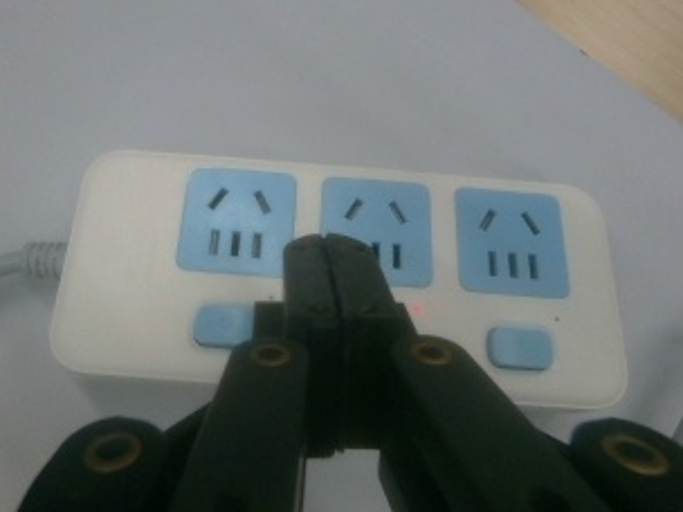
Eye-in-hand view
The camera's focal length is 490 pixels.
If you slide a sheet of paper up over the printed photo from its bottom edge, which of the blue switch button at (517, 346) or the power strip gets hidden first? the blue switch button
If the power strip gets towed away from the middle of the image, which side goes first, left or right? right
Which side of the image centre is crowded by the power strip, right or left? right
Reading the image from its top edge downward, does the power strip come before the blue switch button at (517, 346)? yes
